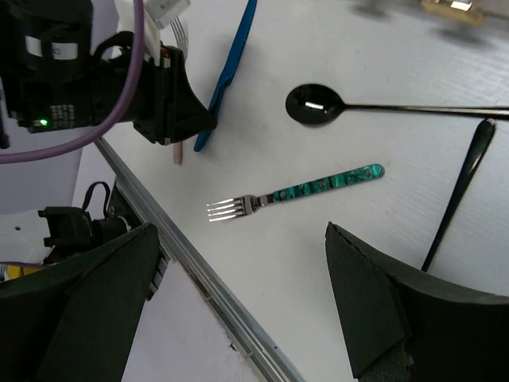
Robot self-check: advance 6.8 cm in gripper direction; still short of the slim black utensil at column 485, row 131?
=> Yes
Estimate depth: the teal-handled fork at column 237, row 207. No need to be exact. Answer in a sentence.
=> The teal-handled fork at column 237, row 207 sits about 38 cm away.
Am I, at my fingertips, closer than 30 cm to the black spoon at column 313, row 103?
=> Yes
so is the slim black utensil at column 485, row 131 left of the tool tip or what
=> No
Should the TCP slide left or right to align with the teal-handled fork at column 237, row 207? Tell me briefly.
=> Left, judging by the image.
